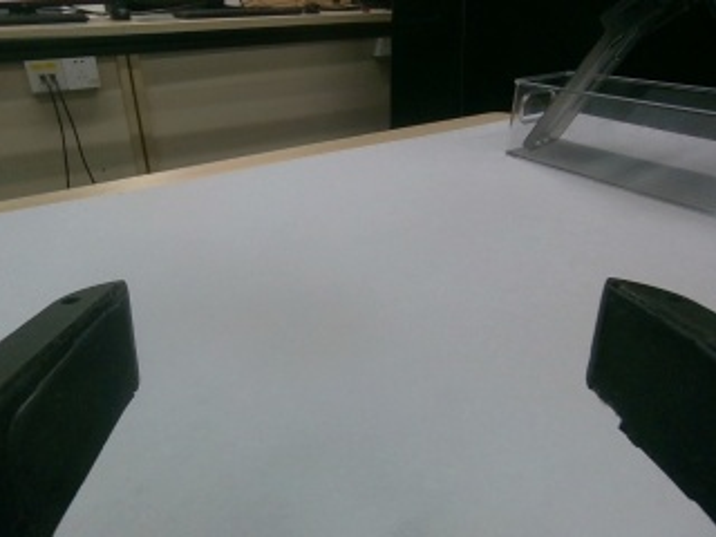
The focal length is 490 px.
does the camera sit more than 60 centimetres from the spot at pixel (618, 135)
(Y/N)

N

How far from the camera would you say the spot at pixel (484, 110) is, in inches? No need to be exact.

60 inches

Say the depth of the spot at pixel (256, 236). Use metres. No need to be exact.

0.34 metres

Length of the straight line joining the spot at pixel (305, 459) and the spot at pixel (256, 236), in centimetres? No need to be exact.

19 centimetres

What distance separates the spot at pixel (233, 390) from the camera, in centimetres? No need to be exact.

21 centimetres

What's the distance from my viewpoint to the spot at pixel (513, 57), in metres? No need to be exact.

1.39 metres

